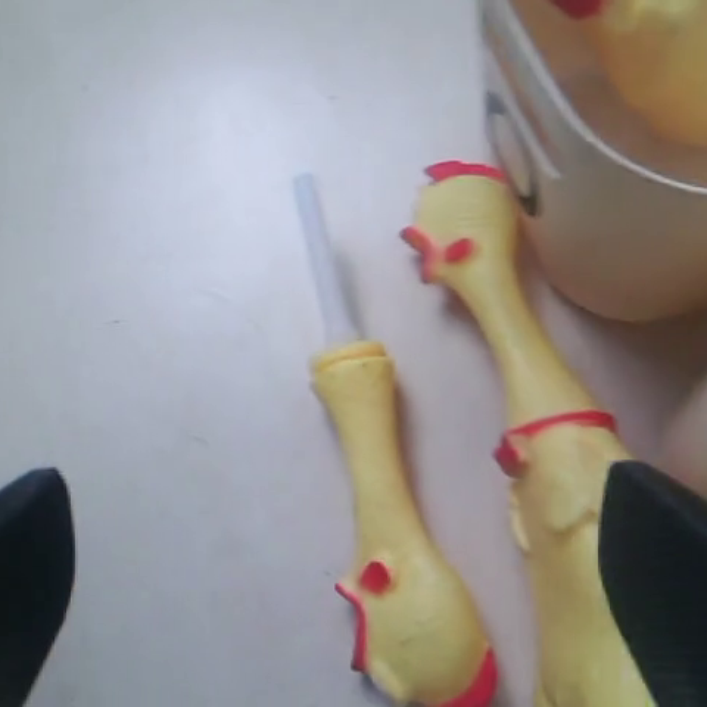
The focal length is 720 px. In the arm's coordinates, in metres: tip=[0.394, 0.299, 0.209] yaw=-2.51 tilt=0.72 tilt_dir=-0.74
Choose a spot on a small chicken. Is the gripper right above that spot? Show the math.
Small chicken: pixel (398, 545)
Where the gripper would land: (408, 560)
Offset right in the image: about -0.004 m
Offset up in the image: about 0.005 m
Image right, in the arm's axes = (cos(yaw), sin(yaw)) = (cos(-2.51), sin(-2.51)) = (-0.807, -0.590)
Image up, in the arm's axes = (-sin(yaw), cos(yaw)) = (0.590, -0.807)
Move = offset right * image right + offset up * image up = -0.004 * (-0.807, -0.590) + 0.005 * (0.590, -0.807) = (0.006, -0.002) m
Goal = tip + move = (0.394, 0.299) + (0.006, -0.002) = (0.400, 0.297) m
Length of the move = sqrt(0.006^2 + (-0.002)^2) = 0.006 m
Lined up (within 0.02 m)? 0.006 < 0.02, so yes
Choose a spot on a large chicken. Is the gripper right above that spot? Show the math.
Large chicken: pixel (530, 383)
Where the gripper would land: (408, 560)
Offset right in the image: about 0.052 m
Offset up in the image: about 0.068 m
Image right, in the arm's axes = (cos(yaw), sin(yaw)) = (cos(-2.51), sin(-2.51)) = (-0.807, -0.590)
Image up, in the arm's axes = (-sin(yaw), cos(yaw)) = (0.590, -0.807)
Move = offset right * image right + offset up * image up = 0.052 * (-0.807, -0.590) + 0.068 * (0.590, -0.807) = (-0.002, -0.086) m
Goal = tip + move = (0.394, 0.299) + (-0.002, -0.086) = (0.392, 0.213) m
Length of the move = sqrt((-0.002)^2 + (-0.086)^2) = 0.086 m
Lined up (within 0.02 m)? 0.086 >= 0.02, so no
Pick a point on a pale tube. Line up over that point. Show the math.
Pale tube: pixel (326, 258)
Where the gripper would land: (408, 560)
Offset right in the image: about -0.042 m
Offset up in the image: about 0.154 m
Image right, in the arm's axes = (cos(yaw), sin(yaw)) = (cos(-2.51), sin(-2.51)) = (-0.807, -0.590)
Image up, in the arm's axes = (-sin(yaw), cos(yaw)) = (0.590, -0.807)
Move = offset right * image right + offset up * image up = -0.042 * (-0.807, -0.590) + 0.154 * (0.590, -0.807) = (0.125, -0.099) m
Goal = tip + move = (0.394, 0.299) + (0.125, -0.099) = (0.519, 0.200) m
Length of the move = sqrt(0.125^2 + (-0.099)^2) = 0.159 m
Lined up before moving (within 0.02 m)? 0.159 >= 0.02, so no
